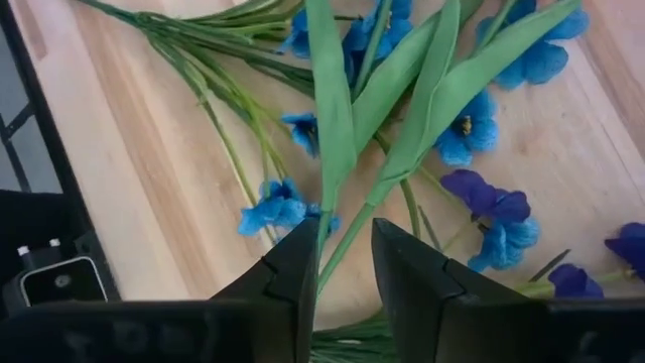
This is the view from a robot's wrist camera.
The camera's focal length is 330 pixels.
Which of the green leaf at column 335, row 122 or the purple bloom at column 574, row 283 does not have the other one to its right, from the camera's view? The purple bloom.
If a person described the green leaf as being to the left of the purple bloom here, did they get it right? Yes.
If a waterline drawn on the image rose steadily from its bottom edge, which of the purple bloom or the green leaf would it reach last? The green leaf.
